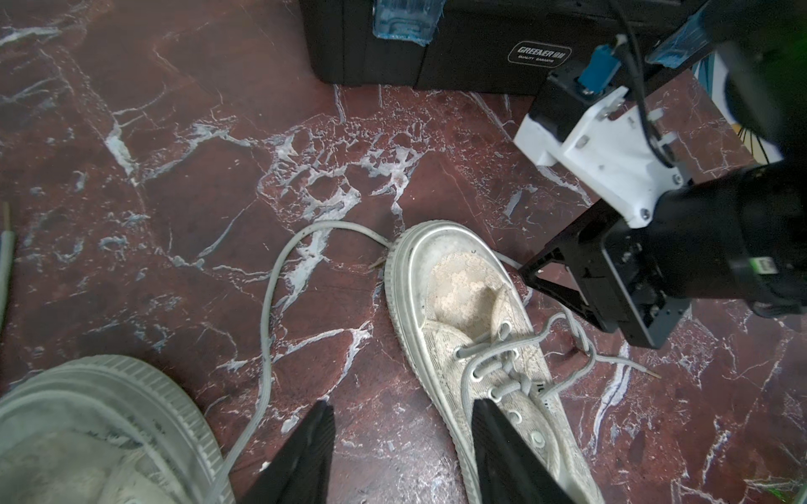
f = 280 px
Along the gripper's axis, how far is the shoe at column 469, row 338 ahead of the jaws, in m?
0.084m.
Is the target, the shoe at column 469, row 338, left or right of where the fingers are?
Right.
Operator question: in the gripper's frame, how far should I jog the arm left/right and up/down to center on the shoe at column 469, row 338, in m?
Right 0.045m, down 0.048m.
